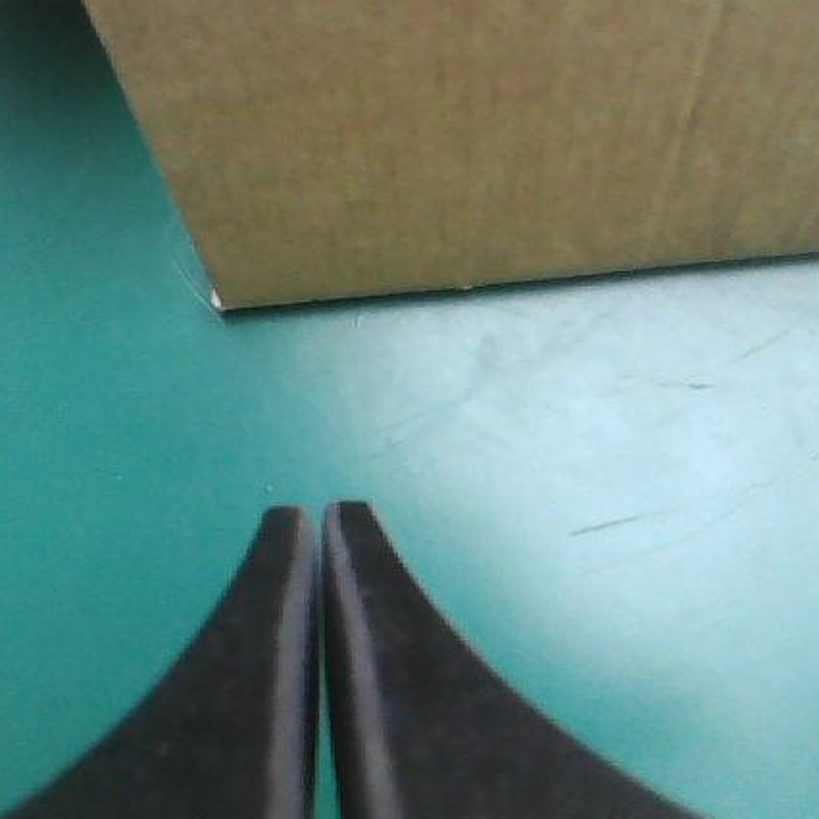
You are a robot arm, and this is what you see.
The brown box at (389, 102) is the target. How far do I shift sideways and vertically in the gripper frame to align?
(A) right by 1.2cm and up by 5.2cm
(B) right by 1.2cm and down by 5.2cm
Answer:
(A) right by 1.2cm and up by 5.2cm
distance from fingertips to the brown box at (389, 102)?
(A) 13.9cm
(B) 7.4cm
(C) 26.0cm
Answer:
(B) 7.4cm
